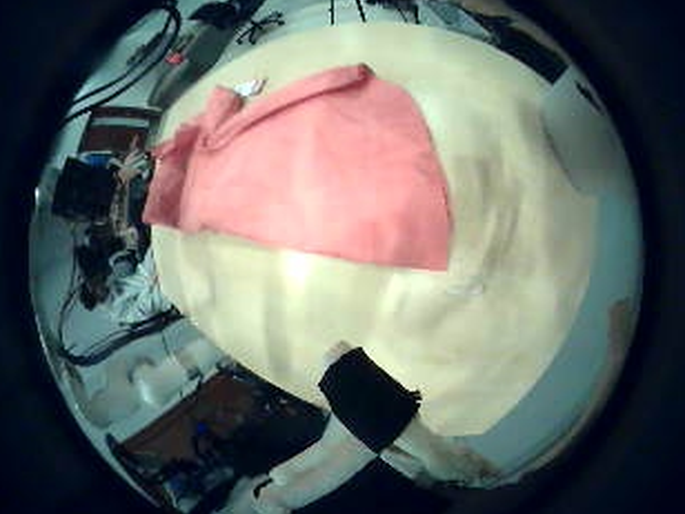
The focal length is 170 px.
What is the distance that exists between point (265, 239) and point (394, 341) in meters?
0.23

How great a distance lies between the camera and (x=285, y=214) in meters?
0.21

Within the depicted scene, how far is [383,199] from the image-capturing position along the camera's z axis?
0.17 meters

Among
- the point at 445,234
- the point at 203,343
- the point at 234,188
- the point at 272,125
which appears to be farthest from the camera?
the point at 203,343

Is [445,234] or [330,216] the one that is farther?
[330,216]

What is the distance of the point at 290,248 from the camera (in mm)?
216

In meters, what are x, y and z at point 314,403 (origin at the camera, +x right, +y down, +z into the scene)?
(-0.057, 0.324, 0.292)

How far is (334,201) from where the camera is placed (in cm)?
19.3

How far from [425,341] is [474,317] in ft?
0.23

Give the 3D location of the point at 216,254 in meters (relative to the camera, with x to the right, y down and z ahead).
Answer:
(-0.247, -0.003, 0.280)

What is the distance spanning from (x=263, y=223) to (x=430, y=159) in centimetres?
22.2

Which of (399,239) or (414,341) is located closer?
(399,239)

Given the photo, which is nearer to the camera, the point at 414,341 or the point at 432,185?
the point at 432,185

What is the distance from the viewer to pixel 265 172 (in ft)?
0.68

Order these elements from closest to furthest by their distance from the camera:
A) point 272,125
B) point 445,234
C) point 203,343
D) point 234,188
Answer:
point 445,234 < point 272,125 < point 234,188 < point 203,343

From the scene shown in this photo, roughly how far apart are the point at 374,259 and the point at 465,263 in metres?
0.10

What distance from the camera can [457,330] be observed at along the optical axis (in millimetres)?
180

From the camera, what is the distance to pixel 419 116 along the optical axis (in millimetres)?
135

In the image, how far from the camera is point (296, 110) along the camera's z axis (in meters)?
0.17

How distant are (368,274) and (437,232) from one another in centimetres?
9.1

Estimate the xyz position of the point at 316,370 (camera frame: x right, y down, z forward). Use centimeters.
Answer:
(-4.4, 20.2, 26.2)

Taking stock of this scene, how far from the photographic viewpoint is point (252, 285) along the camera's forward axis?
0.26 m

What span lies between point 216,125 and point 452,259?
417 mm
